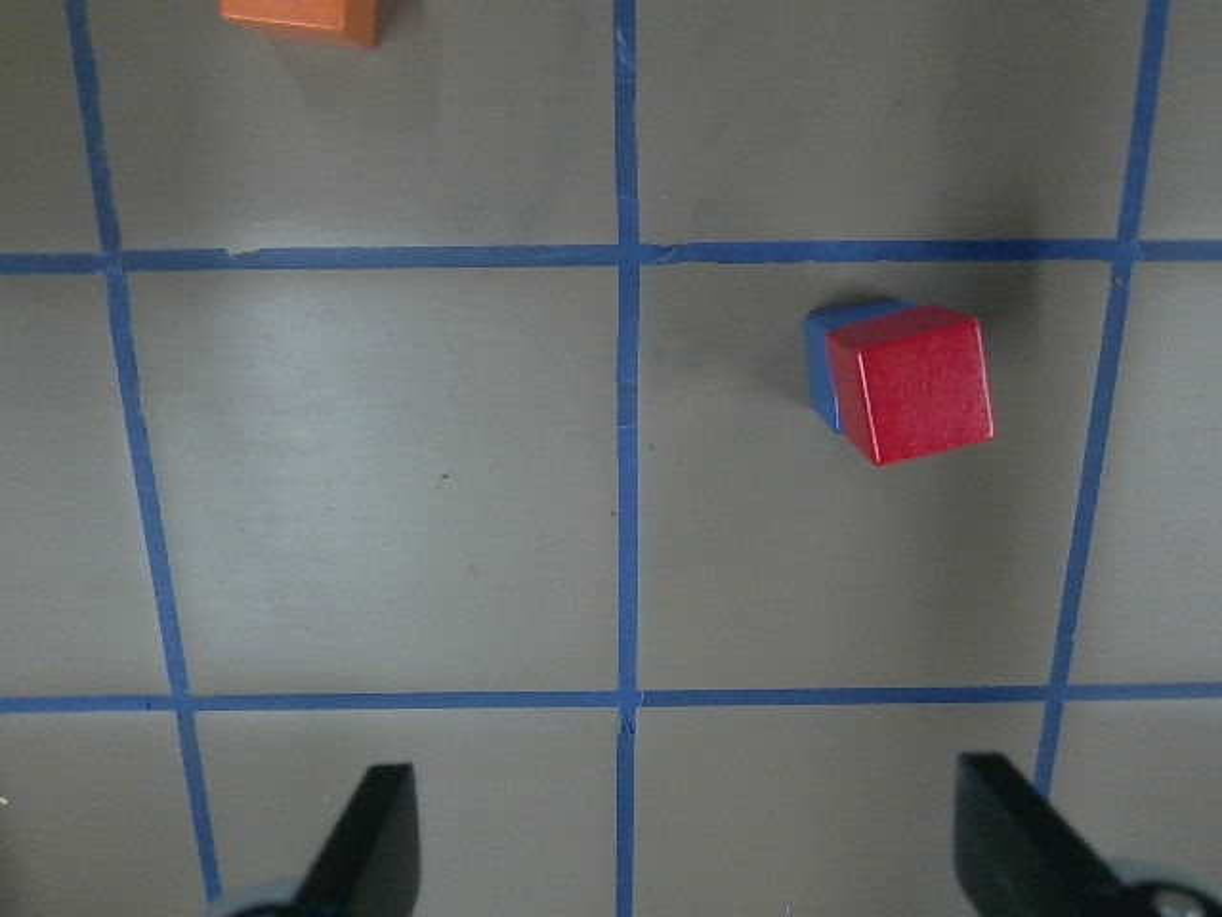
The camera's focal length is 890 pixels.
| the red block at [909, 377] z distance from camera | 0.34 m |
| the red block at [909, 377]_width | 0.06 m |
